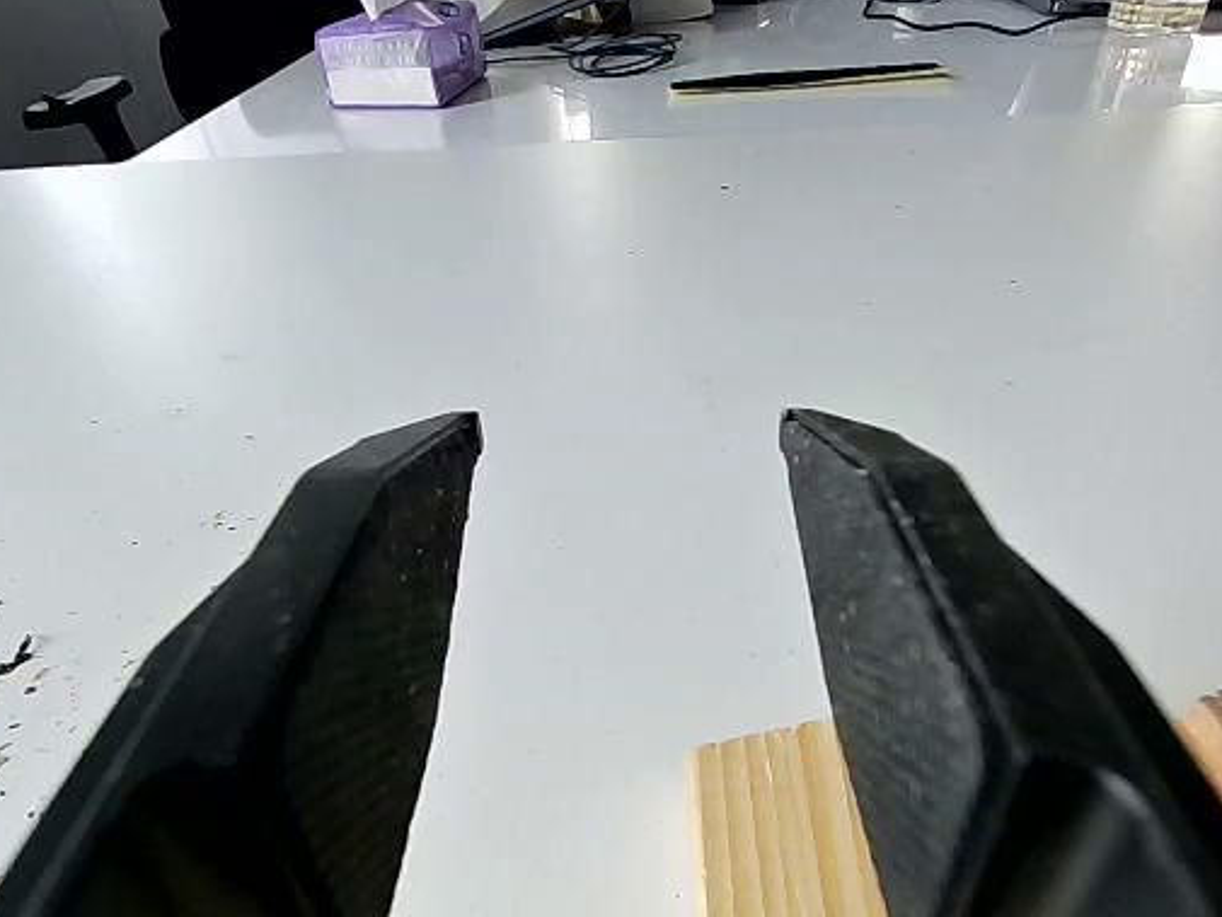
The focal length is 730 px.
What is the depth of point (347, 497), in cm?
7.0
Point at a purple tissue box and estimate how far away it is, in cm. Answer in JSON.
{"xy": [398, 52], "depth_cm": 61.7}
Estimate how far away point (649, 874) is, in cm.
14.5
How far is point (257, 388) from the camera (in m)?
0.301
